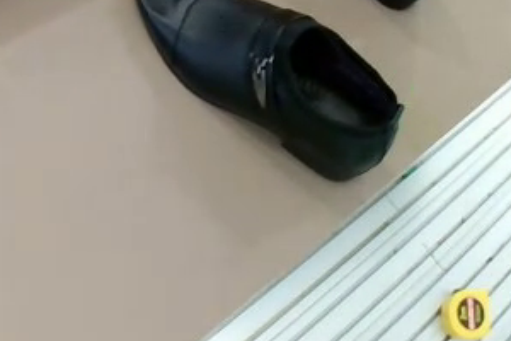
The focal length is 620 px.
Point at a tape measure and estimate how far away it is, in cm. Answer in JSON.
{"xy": [467, 312], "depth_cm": 70.6}
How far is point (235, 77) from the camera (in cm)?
50.1
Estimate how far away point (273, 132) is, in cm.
52.2
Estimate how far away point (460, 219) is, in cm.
75.8
